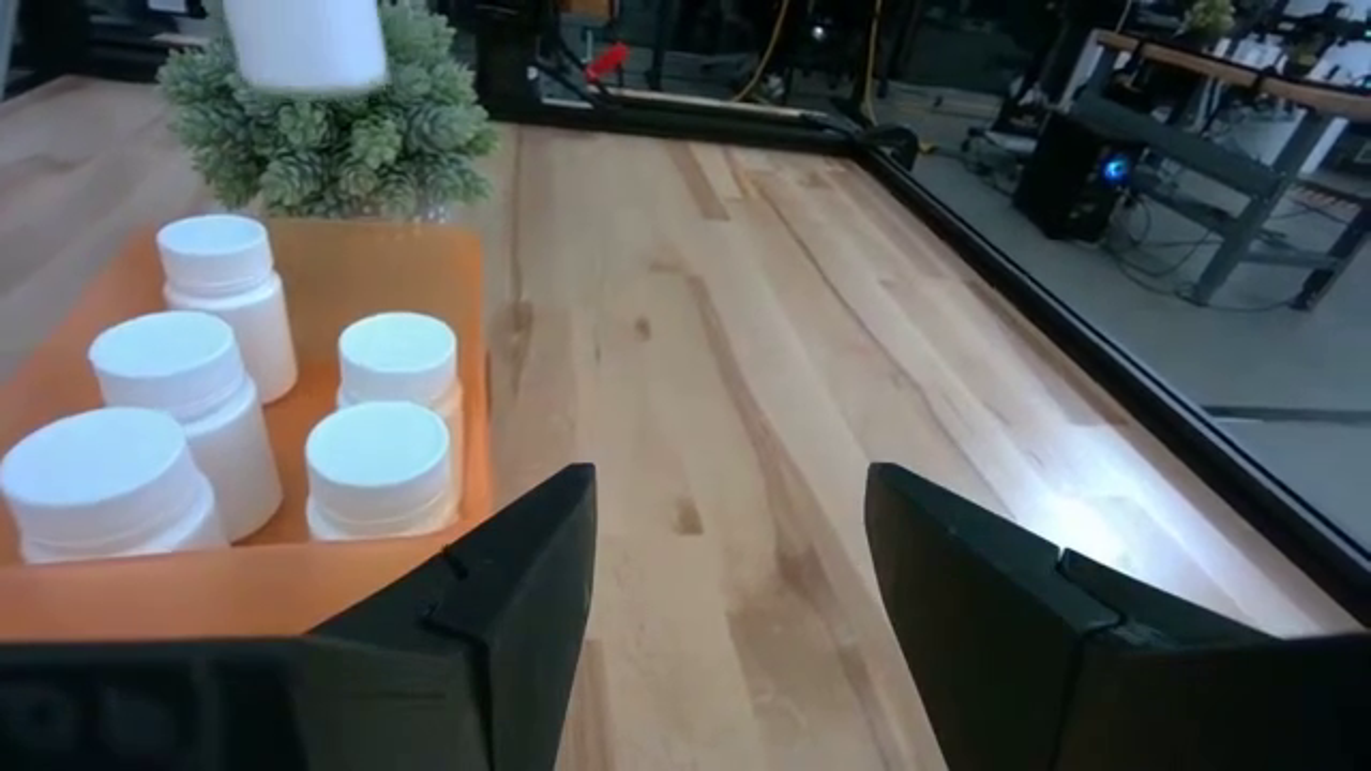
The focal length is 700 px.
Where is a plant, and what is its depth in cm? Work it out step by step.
Pixel: (339, 157)
Edge pixels: (184, 143), (473, 96)
Size in pixels = √((473 - 184)² + (143 - 96)²) = 293 px
Actual size ≈ 13.1 cm
Depth = focal length · actual size / size in pixels = 700 · 13.1 / 293 = 31.3 cm
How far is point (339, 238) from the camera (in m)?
0.298
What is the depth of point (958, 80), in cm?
462.5
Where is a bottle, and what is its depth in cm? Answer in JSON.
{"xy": [211, 247], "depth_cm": 25.5}
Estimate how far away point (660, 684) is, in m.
0.221
